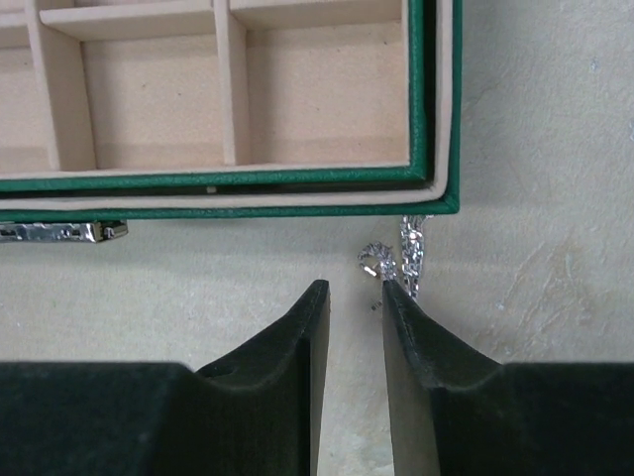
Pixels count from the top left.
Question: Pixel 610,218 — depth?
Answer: 5.8 in.

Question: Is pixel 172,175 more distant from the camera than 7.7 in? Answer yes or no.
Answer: No.

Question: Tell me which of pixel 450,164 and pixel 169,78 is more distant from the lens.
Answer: Pixel 169,78.

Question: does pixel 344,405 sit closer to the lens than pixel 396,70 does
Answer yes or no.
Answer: No.

